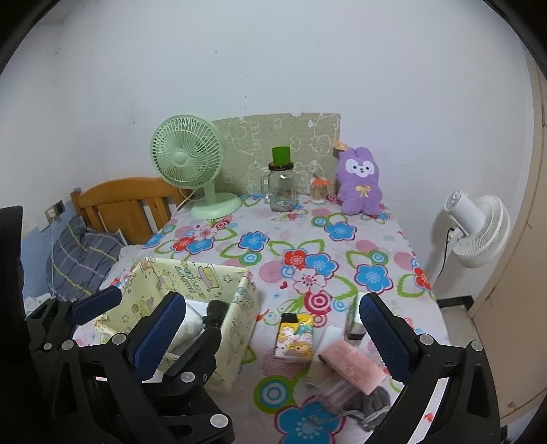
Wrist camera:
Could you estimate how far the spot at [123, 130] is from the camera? Along the camera's viewing axis, the spot at [123, 130] is 0.678m out.
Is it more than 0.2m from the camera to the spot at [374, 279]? yes
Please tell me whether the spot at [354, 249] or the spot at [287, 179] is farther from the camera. Of the spot at [354, 249] and the spot at [287, 179], the one with the larger depth is the spot at [287, 179].
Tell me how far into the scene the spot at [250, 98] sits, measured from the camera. The range from the camera to the spot at [250, 98] is 0.583m.
